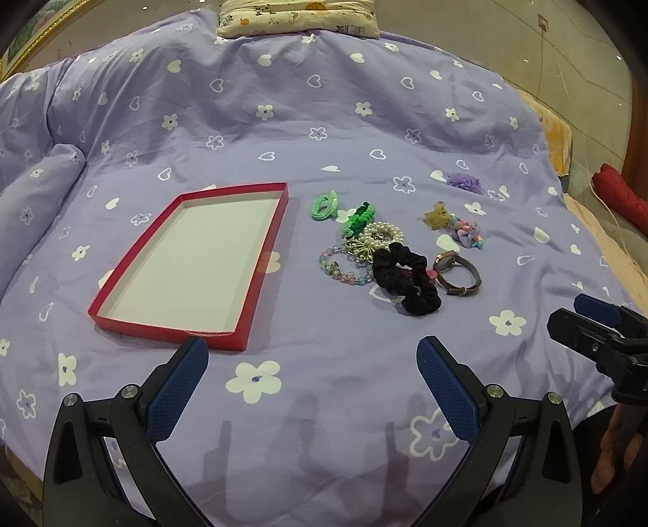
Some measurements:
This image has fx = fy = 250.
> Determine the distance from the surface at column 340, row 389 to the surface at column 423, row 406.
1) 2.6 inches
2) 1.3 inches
1)
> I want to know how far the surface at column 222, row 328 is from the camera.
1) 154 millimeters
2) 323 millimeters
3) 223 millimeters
3)
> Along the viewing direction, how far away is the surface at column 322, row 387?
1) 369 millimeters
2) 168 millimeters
2)
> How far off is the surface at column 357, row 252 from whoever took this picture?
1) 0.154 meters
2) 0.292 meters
2)
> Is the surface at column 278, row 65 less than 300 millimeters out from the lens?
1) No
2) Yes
1)
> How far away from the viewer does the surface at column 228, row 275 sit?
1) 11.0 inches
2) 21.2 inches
1)
